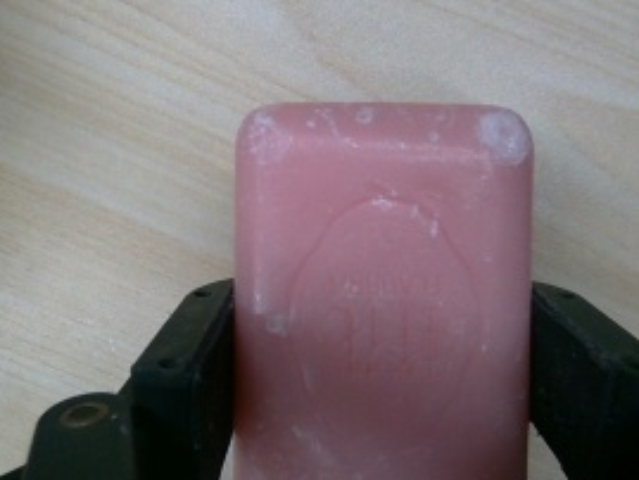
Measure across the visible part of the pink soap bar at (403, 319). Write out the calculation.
Physical span: about 4.5 cm
Edge pixels: (236, 319), (528, 319)
Span in pixels = 528 - 236 = 292 px
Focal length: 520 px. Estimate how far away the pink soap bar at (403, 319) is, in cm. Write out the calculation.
Depth = focal length * physical span / span in pixels = 520 * 4.5 / 292 = 8.0 cm
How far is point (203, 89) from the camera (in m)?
0.13
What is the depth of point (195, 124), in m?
0.13
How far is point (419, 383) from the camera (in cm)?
7.5
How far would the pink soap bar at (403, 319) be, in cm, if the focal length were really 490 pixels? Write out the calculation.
Depth = focal length * physical span / span in pixels = 490 * 4.5 / 292 = 7.6 cm
